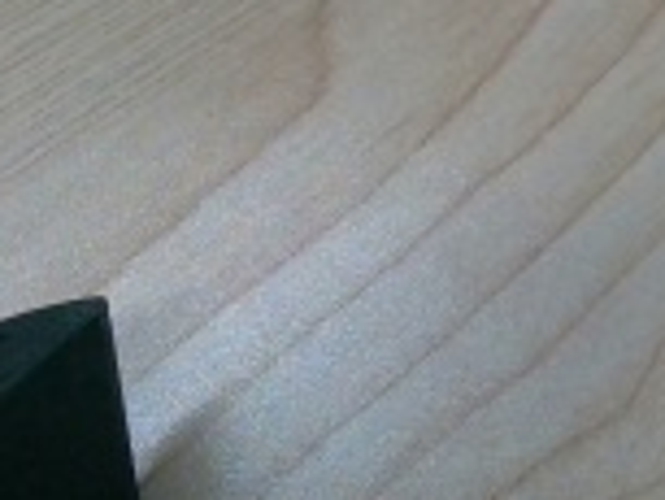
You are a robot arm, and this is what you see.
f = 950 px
**I want to know how far the spot at column 536, row 23 is from the camera. (Unit: millimetres)**
123 mm.

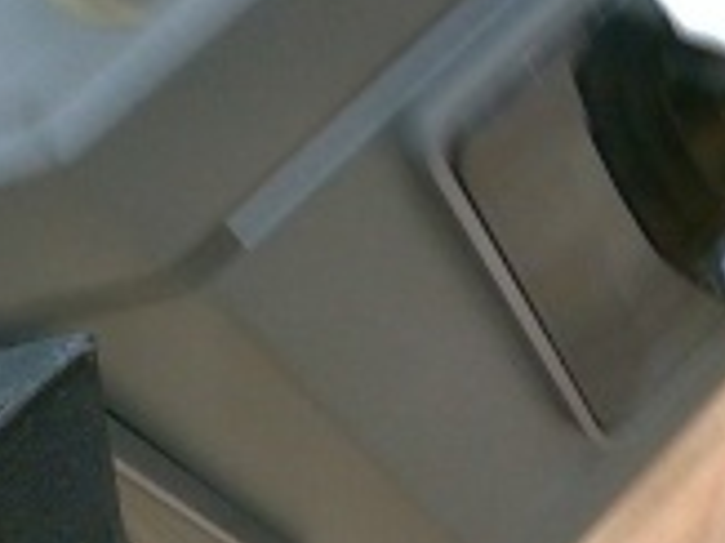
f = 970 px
**I want to know how far the spot at column 77, row 171 is from the camera. (Unit: millimetres)**
95 mm.

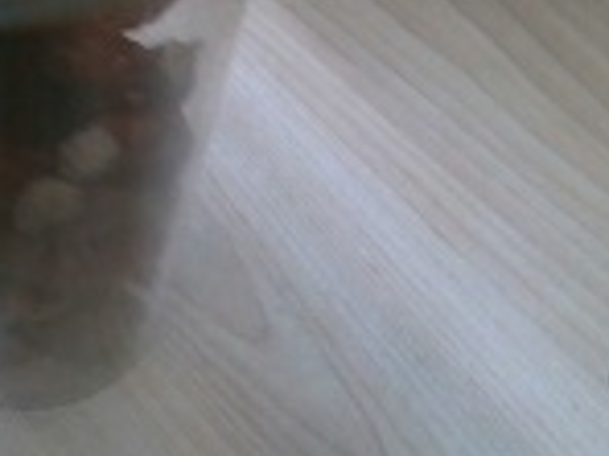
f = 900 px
**I want to know how far the spot at column 578, row 293 is from the camera. (Unit: millimetres)**
248 mm.

